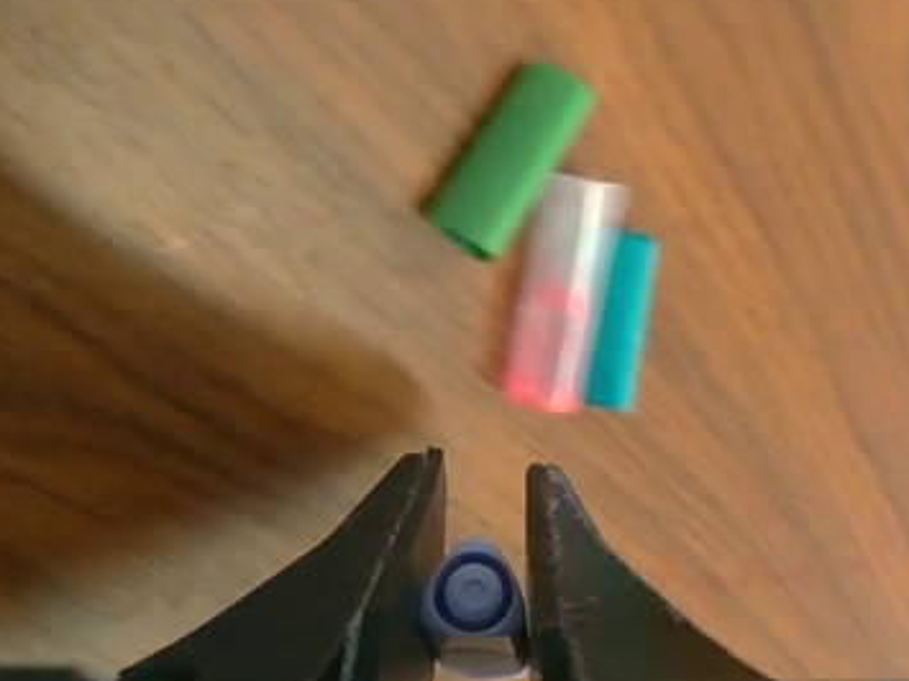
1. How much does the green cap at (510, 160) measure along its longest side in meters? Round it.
0.03 m
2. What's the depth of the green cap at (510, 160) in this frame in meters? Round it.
0.15 m
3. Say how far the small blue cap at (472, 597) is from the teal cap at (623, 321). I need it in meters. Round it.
0.06 m
